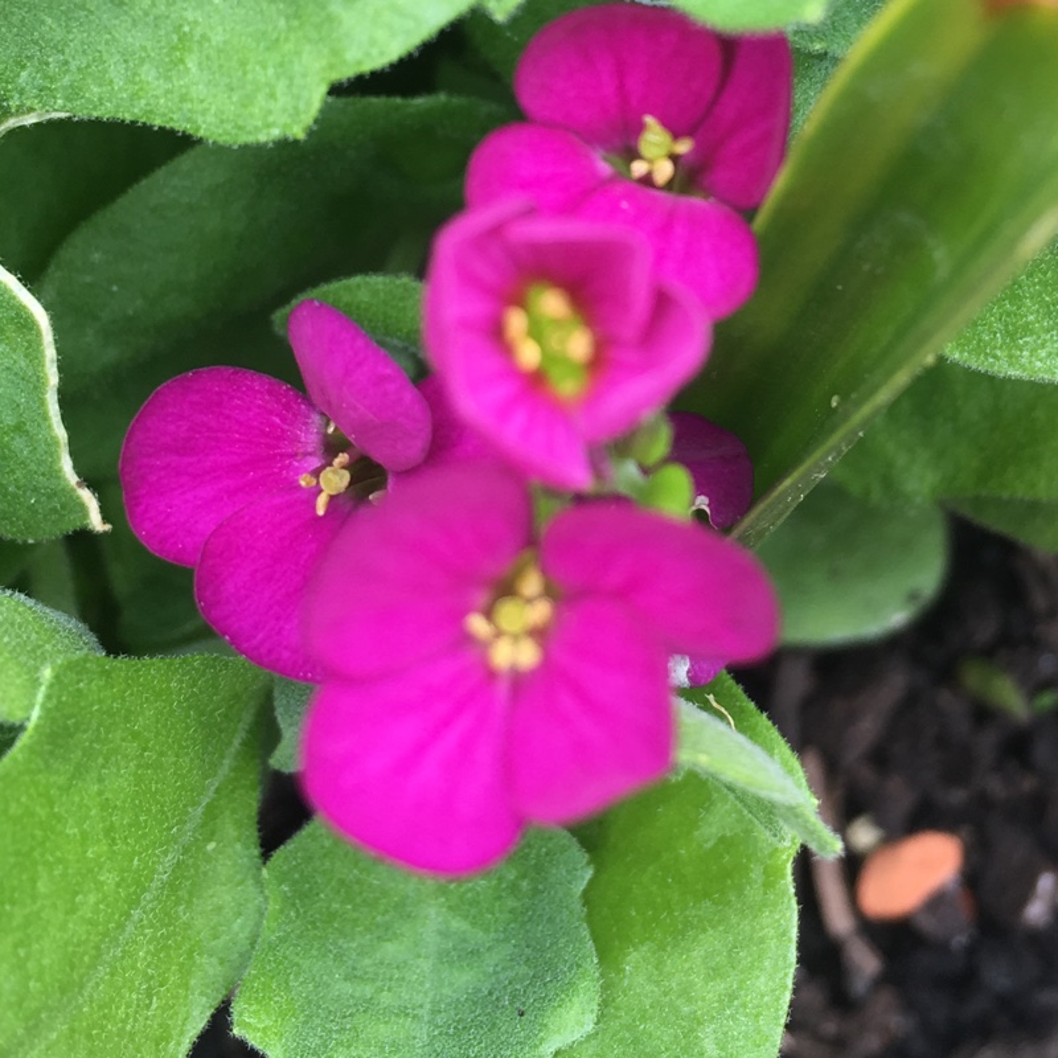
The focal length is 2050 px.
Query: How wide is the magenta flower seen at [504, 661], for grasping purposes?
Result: 1.8 centimeters
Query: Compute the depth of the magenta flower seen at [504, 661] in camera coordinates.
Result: 7.8 centimeters
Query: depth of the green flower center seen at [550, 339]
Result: 7.4 centimeters
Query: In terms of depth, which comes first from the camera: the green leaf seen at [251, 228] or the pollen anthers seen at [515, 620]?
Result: the pollen anthers
